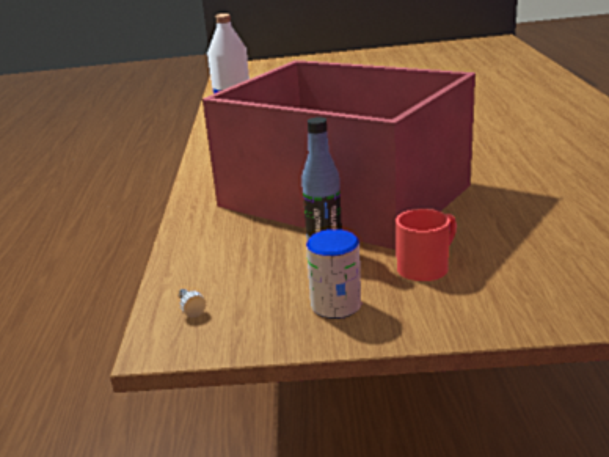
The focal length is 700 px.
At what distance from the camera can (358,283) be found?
3.266 feet

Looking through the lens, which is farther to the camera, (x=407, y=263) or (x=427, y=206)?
(x=427, y=206)

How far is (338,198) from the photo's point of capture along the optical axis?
1126mm

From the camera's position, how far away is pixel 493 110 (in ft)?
5.875

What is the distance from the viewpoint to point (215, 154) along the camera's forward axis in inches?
52.39

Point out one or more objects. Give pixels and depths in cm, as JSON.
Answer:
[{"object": "can", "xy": [335, 274], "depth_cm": 96.5}, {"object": "bottle", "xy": [320, 182], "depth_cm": 109.8}, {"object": "mug", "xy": [424, 247], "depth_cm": 105.3}]

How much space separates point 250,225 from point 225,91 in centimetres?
26.0

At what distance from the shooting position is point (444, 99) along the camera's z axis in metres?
1.208

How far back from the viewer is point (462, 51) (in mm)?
2380

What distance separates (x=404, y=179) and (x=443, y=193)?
170 mm

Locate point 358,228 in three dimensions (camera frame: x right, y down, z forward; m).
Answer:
(0.092, 0.000, 1.201)

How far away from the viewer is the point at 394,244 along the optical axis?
1171 mm

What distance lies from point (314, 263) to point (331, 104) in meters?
0.604

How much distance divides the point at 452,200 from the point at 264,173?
0.357 metres

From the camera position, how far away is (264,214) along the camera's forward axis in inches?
51.97

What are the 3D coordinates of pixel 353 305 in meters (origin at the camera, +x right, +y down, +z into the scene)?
(0.070, 0.110, 0.998)
